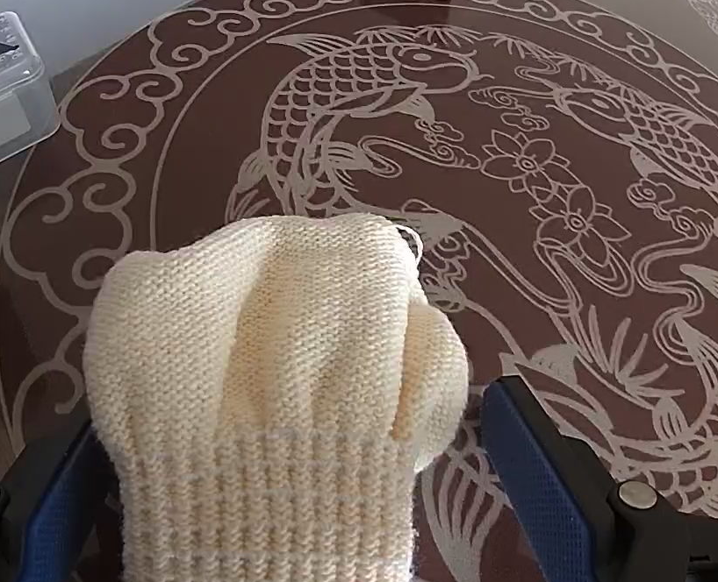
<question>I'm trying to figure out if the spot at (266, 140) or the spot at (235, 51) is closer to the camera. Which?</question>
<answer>the spot at (266, 140)</answer>
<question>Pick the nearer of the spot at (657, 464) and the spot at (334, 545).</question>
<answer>the spot at (334, 545)</answer>
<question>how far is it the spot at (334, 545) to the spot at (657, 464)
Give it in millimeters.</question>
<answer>92 mm</answer>
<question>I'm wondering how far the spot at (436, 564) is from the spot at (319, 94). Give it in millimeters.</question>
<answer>154 mm</answer>
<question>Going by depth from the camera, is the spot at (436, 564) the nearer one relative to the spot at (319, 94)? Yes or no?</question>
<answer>yes</answer>
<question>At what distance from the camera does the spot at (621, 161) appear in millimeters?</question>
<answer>177 mm</answer>
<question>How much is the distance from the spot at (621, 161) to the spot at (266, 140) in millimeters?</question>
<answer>127 mm</answer>
